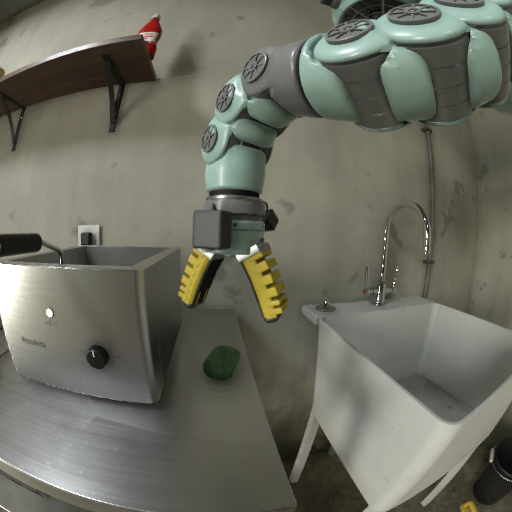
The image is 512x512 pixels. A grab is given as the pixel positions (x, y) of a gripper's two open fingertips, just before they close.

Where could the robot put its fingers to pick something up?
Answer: [[201, 363], [245, 368]]

